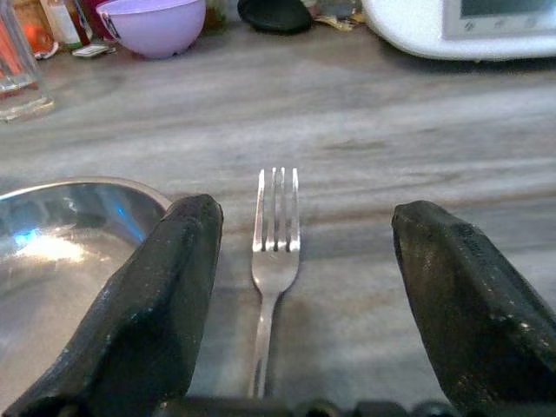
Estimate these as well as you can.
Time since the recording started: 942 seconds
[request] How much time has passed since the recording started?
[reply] 942 seconds
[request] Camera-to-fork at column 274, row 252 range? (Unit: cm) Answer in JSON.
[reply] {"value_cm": 16.7}
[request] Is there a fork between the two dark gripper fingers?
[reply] Yes, a fork lies between the two gripper fingers.
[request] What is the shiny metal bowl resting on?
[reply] The grey streaked surface
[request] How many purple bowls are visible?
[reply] One
